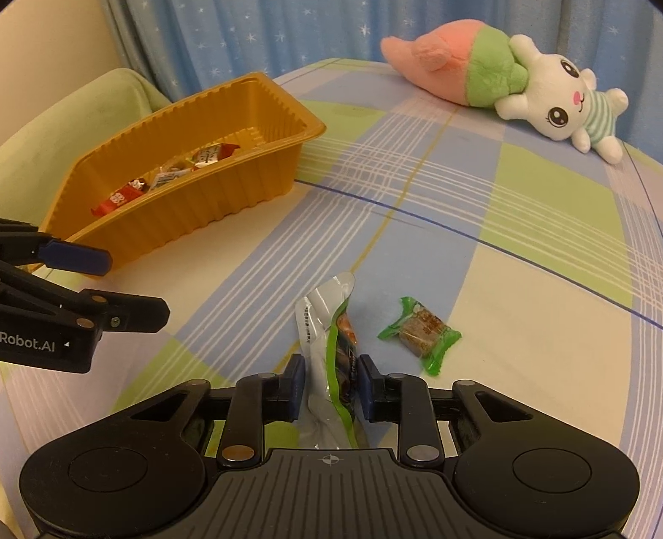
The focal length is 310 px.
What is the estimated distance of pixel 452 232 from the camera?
0.746 ft

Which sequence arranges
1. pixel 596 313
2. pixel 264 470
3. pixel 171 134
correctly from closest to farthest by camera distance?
pixel 264 470 < pixel 596 313 < pixel 171 134

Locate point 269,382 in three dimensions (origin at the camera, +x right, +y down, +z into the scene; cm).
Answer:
(-1.9, 3.5, 9.3)

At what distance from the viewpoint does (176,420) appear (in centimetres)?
6.3

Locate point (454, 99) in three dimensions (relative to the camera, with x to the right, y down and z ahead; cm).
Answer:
(16.5, -23.2, 36.0)

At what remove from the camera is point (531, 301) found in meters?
0.183

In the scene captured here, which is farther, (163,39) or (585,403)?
(163,39)

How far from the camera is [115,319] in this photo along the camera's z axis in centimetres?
11.6

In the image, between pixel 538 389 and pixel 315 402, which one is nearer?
pixel 315 402

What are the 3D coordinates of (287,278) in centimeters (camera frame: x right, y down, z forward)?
(-3.0, 0.6, 21.6)

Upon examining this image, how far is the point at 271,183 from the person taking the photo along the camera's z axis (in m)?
0.254

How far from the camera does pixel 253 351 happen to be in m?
0.184

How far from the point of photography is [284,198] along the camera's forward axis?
272 mm

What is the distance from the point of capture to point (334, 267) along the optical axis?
0.218m

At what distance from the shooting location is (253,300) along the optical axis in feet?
0.680

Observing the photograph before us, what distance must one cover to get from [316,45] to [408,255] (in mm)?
704

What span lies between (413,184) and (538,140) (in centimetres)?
21.6

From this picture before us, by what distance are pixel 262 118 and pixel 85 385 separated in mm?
321

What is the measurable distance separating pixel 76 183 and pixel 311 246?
0.305m

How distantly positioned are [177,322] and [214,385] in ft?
0.192

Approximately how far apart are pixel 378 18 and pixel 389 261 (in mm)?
615

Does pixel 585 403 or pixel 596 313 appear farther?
pixel 596 313

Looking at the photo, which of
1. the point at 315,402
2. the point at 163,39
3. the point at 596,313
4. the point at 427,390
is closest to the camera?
the point at 427,390
